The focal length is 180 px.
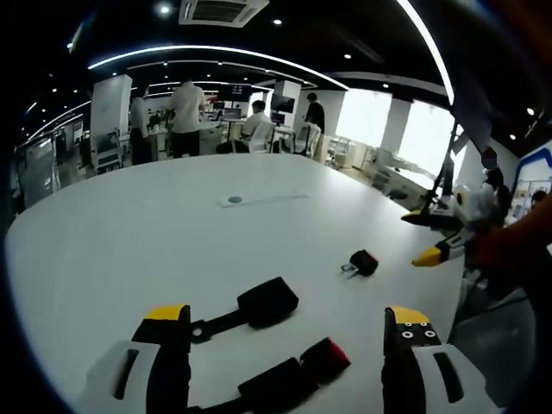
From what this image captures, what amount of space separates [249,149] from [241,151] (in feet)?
0.450

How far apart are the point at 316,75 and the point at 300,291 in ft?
19.481

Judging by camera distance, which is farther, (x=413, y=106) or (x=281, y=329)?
(x=413, y=106)

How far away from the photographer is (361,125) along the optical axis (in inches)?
174.34

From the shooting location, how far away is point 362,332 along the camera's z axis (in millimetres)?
223

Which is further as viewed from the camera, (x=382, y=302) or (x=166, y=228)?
(x=166, y=228)

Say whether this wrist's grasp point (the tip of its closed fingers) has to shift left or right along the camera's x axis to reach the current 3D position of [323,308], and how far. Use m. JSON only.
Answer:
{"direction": "right", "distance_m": 0.058}

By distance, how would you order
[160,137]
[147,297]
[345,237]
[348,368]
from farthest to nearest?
[160,137]
[345,237]
[147,297]
[348,368]

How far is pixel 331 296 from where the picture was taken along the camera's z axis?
281 mm

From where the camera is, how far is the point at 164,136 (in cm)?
233.8

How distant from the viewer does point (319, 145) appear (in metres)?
3.506

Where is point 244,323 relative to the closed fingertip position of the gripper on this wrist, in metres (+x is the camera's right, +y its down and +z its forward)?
(-0.058, 0.080, 0.101)

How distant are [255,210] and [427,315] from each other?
1.588 feet

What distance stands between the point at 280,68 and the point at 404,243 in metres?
5.735

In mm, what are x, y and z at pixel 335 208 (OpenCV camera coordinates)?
(162, -41, 570)

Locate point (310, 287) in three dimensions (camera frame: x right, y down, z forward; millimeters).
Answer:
(45, 112, 292)

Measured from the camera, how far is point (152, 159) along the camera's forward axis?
2324mm

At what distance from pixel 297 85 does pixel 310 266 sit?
20.548ft

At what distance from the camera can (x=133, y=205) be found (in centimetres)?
39.6

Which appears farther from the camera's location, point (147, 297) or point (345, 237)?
point (345, 237)

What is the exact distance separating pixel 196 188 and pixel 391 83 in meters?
5.518

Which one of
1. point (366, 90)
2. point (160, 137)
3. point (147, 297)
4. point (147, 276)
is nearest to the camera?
point (147, 297)

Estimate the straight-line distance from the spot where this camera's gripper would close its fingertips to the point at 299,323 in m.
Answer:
0.146

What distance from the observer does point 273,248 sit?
362 mm

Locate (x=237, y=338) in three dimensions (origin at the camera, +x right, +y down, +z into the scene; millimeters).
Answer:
(-61, 153, 197)

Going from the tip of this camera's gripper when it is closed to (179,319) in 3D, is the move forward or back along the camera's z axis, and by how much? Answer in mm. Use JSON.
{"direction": "back", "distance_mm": 40}

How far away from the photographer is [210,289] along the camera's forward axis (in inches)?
9.98
